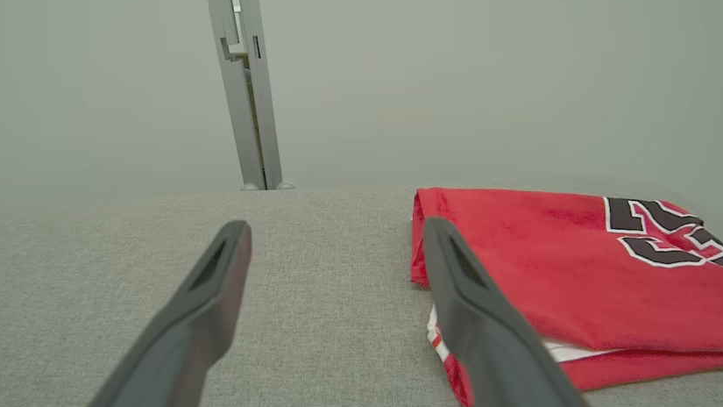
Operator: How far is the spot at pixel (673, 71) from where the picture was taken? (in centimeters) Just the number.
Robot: 72.1
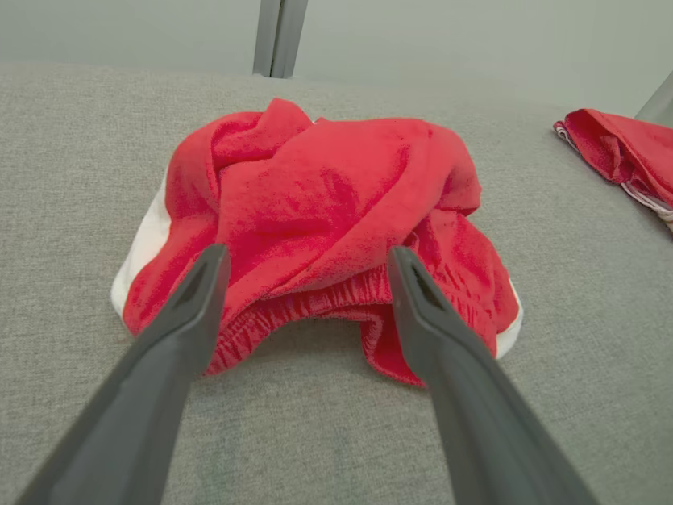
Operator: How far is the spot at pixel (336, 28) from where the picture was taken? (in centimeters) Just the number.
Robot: 67.8
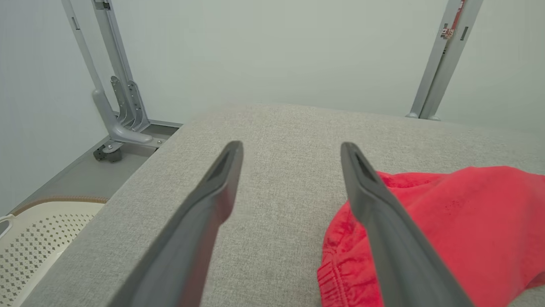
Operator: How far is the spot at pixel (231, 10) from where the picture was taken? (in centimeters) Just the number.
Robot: 67.4
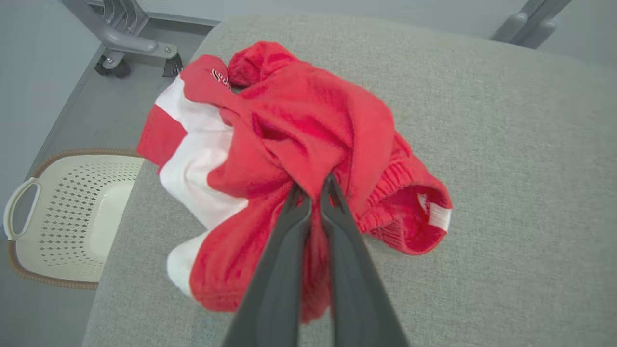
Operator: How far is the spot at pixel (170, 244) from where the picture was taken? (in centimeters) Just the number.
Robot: 20.0
